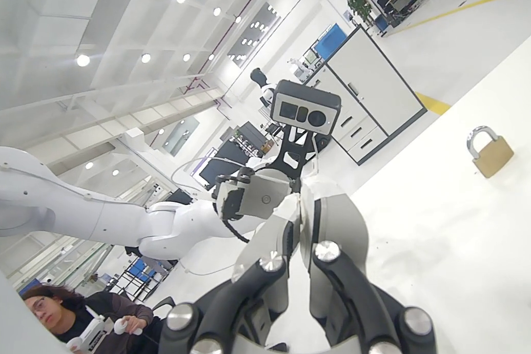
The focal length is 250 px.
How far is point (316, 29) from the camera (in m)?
5.918
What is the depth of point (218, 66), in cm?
639.8
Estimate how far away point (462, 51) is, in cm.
249.7
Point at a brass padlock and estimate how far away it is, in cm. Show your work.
Pixel: (495, 154)
Edges: (473, 160), (502, 137)
Apparent size = sqrt((502 - 473)^2 + (160 - 137)^2) = 37 px
True size ≈ 4.4 cm
Distance from the camera = focal length * true size / apparent size = 250 * 4.4 / 37 = 29.7 cm
